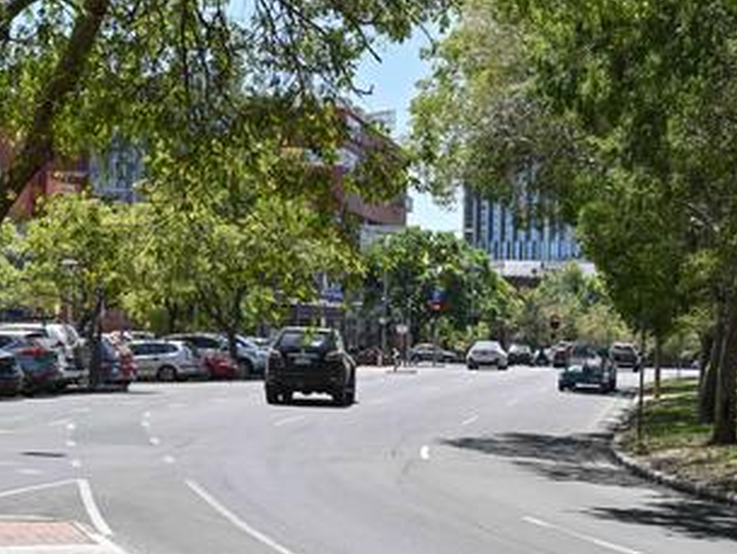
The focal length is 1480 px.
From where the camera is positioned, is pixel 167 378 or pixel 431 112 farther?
pixel 167 378

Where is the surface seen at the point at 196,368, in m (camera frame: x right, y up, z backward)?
(-6.73, -3.62, -58.74)

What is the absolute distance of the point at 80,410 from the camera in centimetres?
3538

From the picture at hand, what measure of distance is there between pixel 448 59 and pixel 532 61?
269 inches

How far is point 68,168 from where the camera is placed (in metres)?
11.4

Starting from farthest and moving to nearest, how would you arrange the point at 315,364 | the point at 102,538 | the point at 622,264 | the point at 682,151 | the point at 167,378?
the point at 167,378
the point at 315,364
the point at 622,264
the point at 682,151
the point at 102,538

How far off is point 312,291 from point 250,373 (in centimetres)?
5270

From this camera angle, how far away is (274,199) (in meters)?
11.3

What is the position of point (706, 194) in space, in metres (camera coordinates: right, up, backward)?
(5.52, 1.34, -23.79)

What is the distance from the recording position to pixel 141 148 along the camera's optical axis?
12.4 meters

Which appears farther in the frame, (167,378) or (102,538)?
(167,378)

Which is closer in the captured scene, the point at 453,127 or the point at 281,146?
the point at 281,146

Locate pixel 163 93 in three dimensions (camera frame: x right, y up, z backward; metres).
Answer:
(-1.44, 1.29, -10.49)

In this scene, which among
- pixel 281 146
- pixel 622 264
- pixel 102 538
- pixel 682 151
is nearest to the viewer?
pixel 281 146

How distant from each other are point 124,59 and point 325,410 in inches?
1066

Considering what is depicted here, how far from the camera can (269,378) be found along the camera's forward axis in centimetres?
3942

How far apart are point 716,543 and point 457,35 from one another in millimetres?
18816

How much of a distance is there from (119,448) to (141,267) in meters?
21.3

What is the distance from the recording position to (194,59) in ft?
36.2

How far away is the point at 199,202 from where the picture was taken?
11.4 metres

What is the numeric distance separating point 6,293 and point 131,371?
55.6 ft

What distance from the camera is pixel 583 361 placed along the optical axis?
56878mm

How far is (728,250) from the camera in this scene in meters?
23.8
